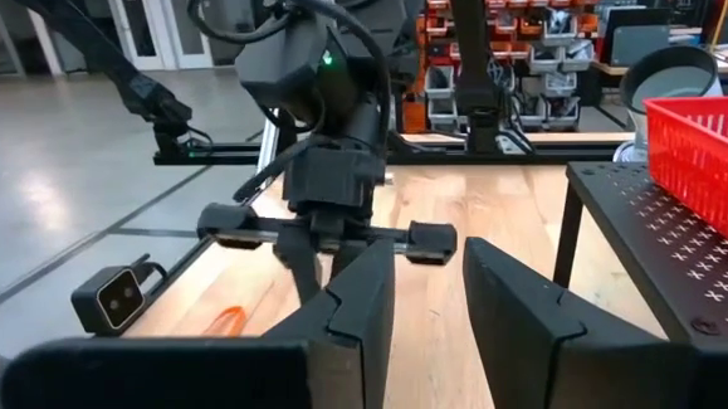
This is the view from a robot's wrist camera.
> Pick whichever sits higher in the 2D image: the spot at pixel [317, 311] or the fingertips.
In the 2D image, the fingertips appear higher than the spot at pixel [317, 311].
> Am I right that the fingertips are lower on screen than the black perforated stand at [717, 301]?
No.
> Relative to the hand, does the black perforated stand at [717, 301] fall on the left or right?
With respect to the fingers, the black perforated stand at [717, 301] is located on the right.
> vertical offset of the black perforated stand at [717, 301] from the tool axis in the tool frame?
In the gripper's frame, the black perforated stand at [717, 301] sits relative to its pointing line, up or down, at 5.7 centimetres down.
